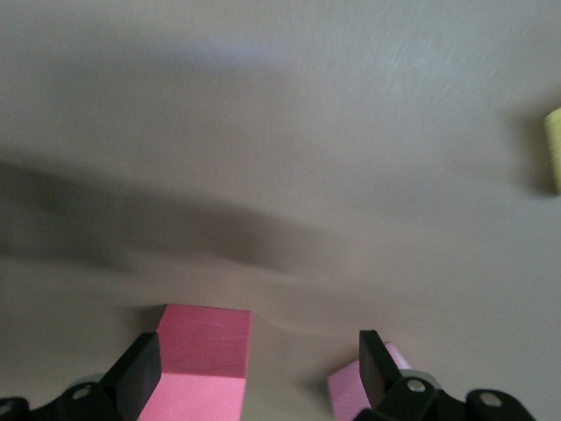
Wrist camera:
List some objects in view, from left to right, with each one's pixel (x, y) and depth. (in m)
pink block: [204, 352], 0.201 m
pink block: [348, 396], 0.240 m

